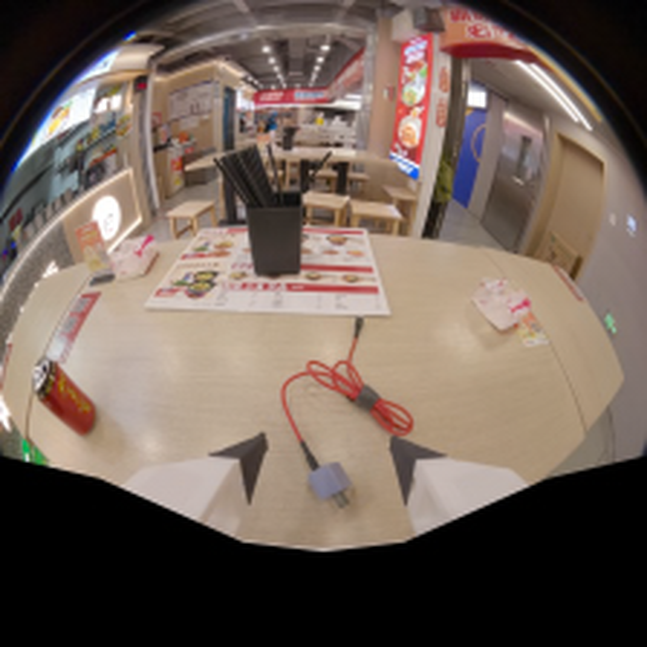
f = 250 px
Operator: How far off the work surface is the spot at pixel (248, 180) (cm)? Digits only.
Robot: 16.1
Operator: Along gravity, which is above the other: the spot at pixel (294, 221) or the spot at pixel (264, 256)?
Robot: spot at pixel (294, 221)
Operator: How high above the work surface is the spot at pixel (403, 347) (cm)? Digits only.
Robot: 0.0
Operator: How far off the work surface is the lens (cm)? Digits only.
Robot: 26.4
